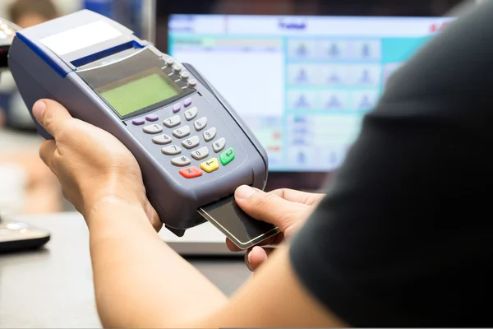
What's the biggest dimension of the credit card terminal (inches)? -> 8.9 inches
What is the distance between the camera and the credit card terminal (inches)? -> 28.7 inches
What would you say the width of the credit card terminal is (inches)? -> 3.5 inches
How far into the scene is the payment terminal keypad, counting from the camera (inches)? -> 28.6 inches
